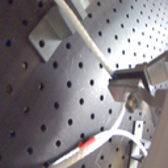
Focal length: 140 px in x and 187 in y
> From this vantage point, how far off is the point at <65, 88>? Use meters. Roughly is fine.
0.16 m
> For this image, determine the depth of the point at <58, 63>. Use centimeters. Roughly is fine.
16 cm
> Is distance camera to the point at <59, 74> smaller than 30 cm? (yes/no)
Yes
